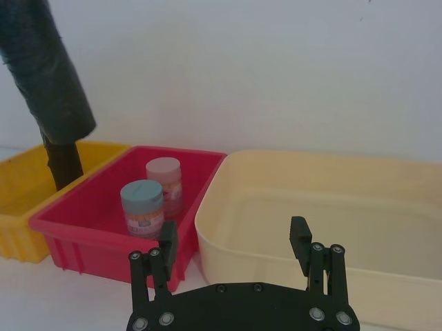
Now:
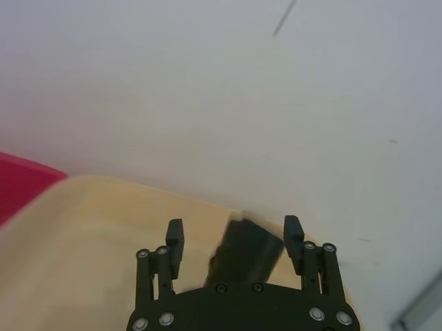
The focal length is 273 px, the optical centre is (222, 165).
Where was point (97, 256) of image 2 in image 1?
[245, 212]
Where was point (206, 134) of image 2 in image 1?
[308, 103]
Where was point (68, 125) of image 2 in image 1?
[196, 124]
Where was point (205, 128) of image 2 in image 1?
[307, 98]
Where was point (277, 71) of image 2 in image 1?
[363, 32]
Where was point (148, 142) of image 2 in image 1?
[260, 122]
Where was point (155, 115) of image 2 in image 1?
[263, 98]
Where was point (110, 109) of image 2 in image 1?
[227, 103]
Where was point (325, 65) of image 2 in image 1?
[408, 12]
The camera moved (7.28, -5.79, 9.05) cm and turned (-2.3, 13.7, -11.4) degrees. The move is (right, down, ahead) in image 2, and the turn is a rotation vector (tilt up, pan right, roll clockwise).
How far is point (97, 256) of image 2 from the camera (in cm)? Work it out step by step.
In image 1: (245, 212)
Lens distortion: small
With the camera's turn undone = (245, 212) rotated by (2.3, -13.7, 11.4) degrees = (171, 198)
Disparity in x = 171 - 97 = 74 px
Pixels from centre = 171 - 222 = -51 px
Depth = (focal length * move right - pixels from centre * move ahead) / disparity = (273 * 7.28 - (-51) * 9.05) / 74 = (1987.44 - (-461.55)) / 74 = 2448.99 / 74 = 33.1 cm
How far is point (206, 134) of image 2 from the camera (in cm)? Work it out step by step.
In image 1: (308, 103)
Lens distortion: small
With the camera's turn undone = (308, 103) rotated by (2.3, -13.7, 11.4) degrees = (252, 106)
Disparity in x = 252 - 206 = 46 px
Pixels from centre = 252 - 222 = 30 px
Depth = (focal length * move right - pixels from centre * move ahead) / disparity = (273 * 7.28 - 30 * 9.05) / 46 = (1987.44 - 271.5) / 46 = 1715.94 / 46 = 37.3 cm
